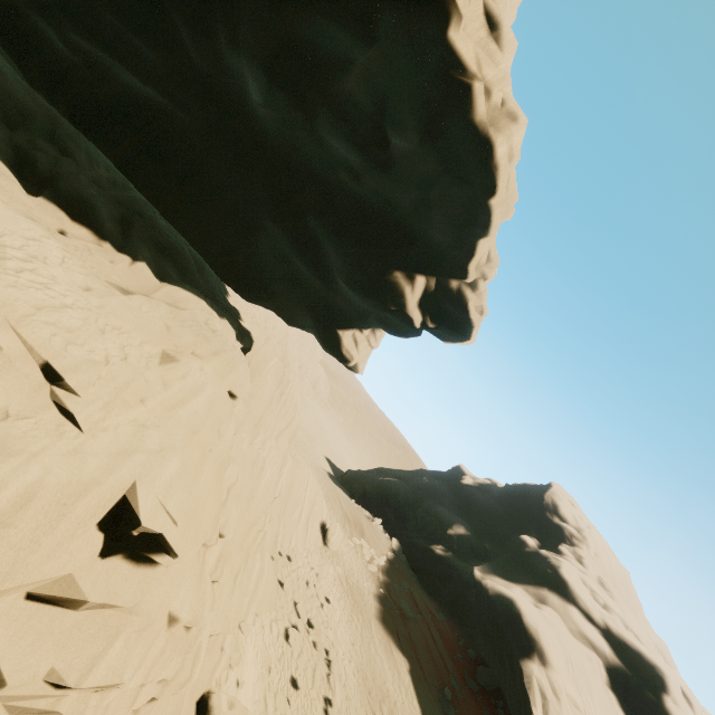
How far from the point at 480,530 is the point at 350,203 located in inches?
1537

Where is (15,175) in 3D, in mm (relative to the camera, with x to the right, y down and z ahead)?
(-7352, -3898, 7676)

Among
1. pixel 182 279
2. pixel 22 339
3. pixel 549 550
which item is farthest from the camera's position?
pixel 549 550

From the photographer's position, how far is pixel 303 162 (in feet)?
30.0

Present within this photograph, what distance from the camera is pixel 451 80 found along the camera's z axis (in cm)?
607

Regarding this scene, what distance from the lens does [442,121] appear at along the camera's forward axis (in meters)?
6.66

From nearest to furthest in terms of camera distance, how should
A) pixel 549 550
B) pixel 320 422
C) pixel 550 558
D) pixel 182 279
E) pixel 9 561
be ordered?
pixel 9 561
pixel 182 279
pixel 550 558
pixel 549 550
pixel 320 422

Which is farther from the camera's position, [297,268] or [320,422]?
[320,422]

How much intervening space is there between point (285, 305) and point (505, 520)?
38.3m

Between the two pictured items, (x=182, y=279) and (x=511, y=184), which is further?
(x=182, y=279)

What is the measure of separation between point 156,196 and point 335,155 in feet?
18.3

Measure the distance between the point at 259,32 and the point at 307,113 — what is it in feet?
5.02

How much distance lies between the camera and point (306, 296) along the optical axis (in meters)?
12.9

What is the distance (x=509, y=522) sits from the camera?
1569 inches

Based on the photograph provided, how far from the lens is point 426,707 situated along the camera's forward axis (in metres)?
18.7

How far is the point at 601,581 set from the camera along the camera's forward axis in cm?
3388

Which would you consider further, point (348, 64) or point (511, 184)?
point (511, 184)

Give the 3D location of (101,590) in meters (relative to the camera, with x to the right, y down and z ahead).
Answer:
(-3.59, 3.26, 5.00)

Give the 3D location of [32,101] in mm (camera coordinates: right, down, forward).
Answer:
(-8872, -7009, 9773)

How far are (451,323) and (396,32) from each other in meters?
8.14

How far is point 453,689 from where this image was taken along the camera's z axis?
68.8 feet

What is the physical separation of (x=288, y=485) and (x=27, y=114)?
19856 millimetres

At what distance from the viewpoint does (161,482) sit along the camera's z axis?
5.54 m
